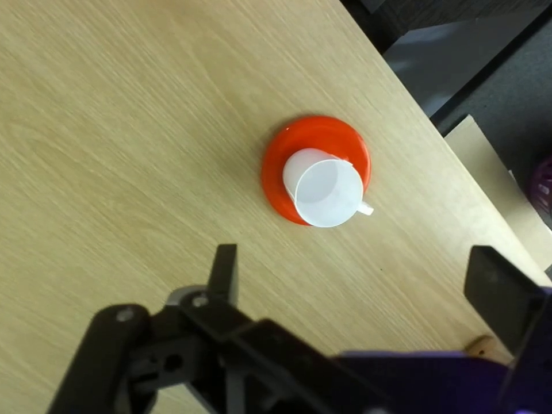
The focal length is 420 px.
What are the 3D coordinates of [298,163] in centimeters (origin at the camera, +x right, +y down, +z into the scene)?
(2.5, -4.7, 45.8)

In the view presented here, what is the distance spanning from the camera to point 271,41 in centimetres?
45.7

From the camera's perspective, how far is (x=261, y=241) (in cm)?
53.2

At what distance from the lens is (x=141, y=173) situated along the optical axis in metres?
0.480

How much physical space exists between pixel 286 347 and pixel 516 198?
77.3cm

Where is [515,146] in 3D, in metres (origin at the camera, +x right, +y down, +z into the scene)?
(0.401, -0.102, 0.708)

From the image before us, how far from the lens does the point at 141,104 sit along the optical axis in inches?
17.92

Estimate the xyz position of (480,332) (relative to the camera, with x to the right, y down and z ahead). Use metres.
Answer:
(0.311, 0.190, 0.640)

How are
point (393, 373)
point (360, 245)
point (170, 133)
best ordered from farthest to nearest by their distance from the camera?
1. point (360, 245)
2. point (170, 133)
3. point (393, 373)

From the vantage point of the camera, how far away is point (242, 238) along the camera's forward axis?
526 millimetres

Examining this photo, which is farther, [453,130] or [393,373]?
[453,130]

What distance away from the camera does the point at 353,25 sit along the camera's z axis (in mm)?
468

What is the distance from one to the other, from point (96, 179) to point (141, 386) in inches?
16.02

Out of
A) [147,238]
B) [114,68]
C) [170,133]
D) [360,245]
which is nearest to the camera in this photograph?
[114,68]

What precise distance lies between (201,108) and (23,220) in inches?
9.30

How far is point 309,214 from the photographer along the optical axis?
0.434m

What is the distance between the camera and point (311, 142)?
49.4 cm

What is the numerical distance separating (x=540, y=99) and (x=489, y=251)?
2.218 feet

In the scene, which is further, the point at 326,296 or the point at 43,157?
the point at 326,296

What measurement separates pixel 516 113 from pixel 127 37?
602mm

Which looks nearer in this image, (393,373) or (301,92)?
(393,373)

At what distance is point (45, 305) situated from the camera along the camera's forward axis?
1.677 feet

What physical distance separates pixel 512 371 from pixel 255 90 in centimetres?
42.8
